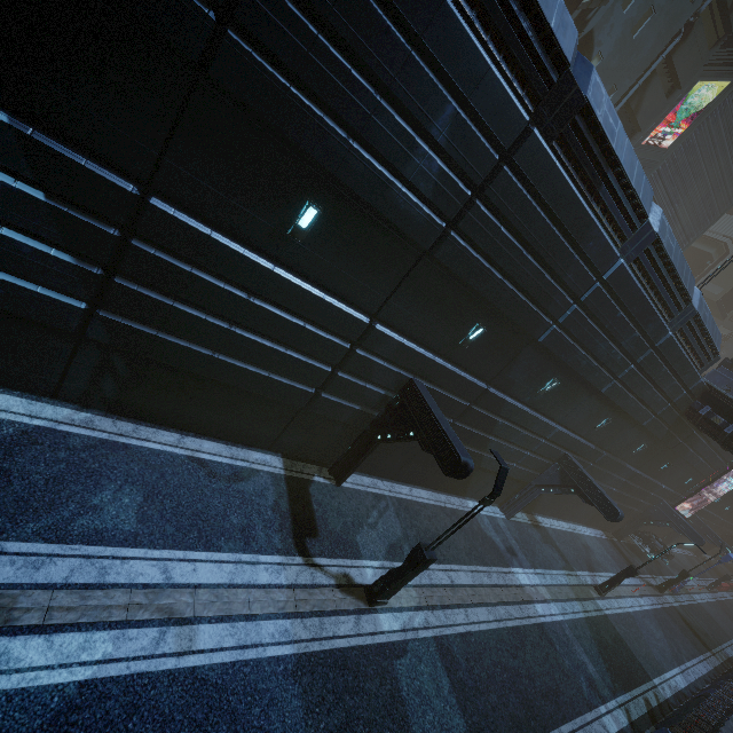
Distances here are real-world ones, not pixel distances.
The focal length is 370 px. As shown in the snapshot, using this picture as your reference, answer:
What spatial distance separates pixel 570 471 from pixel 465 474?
39.4 feet

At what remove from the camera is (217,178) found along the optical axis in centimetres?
737

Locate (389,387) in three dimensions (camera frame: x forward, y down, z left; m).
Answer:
(12.24, 0.71, -0.78)

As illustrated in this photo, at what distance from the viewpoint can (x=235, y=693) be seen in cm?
709

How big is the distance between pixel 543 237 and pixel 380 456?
9.62 m

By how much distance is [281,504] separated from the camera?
37.0 feet

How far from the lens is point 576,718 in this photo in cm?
1229

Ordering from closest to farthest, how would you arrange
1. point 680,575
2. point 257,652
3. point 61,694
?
point 61,694
point 257,652
point 680,575

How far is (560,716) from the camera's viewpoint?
39.1 ft

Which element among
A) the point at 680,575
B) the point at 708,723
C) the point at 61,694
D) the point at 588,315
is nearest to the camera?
the point at 61,694

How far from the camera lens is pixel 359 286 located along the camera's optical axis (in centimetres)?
983

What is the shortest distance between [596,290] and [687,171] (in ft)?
68.6

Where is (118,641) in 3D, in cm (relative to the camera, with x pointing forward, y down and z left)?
(659, 495, 446)

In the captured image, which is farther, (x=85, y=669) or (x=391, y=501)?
(x=391, y=501)

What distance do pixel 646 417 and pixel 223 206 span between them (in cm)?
2228

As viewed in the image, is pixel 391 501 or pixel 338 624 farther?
pixel 391 501

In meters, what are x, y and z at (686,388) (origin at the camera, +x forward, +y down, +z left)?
(19.17, 1.17, -16.75)

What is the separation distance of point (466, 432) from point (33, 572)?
13371 mm

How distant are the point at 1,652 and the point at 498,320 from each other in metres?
13.3

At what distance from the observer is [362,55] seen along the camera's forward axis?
22.0ft

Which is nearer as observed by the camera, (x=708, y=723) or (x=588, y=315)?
(x=588, y=315)

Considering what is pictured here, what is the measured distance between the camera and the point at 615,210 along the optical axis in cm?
1112

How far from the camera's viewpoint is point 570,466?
18844 millimetres
